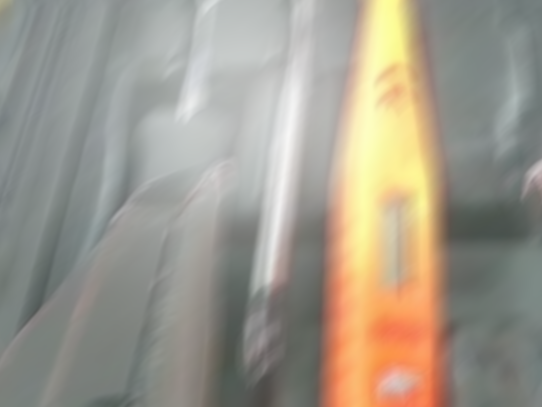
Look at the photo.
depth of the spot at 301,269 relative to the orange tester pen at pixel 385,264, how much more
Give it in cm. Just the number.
2.4

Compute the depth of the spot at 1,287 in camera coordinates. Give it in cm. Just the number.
13.2

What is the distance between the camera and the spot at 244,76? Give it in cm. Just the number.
15.2

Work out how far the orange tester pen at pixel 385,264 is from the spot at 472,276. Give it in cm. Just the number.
2.9

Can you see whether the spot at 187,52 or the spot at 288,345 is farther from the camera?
spot at 187,52

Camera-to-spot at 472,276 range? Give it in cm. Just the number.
13.5

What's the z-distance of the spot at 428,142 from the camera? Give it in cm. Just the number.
13.0

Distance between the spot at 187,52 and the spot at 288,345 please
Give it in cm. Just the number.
6.7

